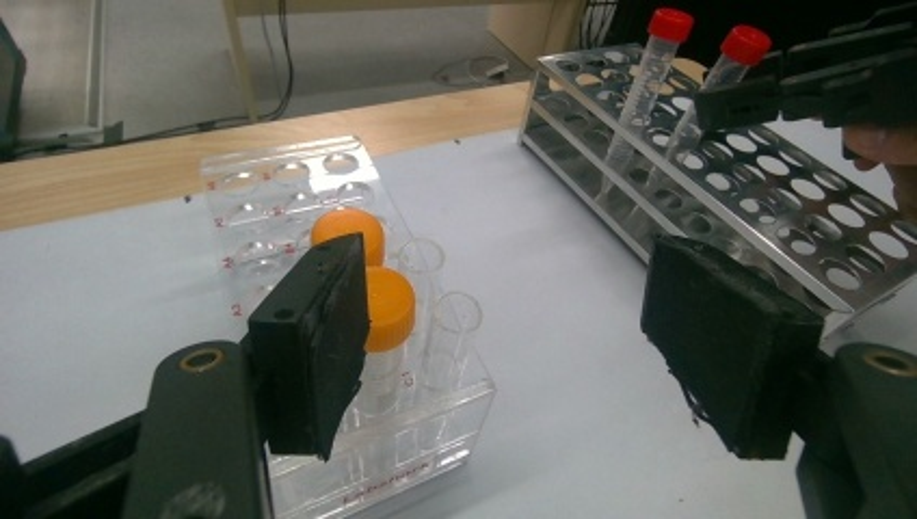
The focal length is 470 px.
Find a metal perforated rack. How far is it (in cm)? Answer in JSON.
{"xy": [749, 197], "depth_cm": 25.2}
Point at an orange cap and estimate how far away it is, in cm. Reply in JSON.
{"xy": [390, 290], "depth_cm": 12.1}
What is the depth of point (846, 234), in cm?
23.8
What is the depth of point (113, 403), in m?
0.212
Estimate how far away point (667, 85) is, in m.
0.331
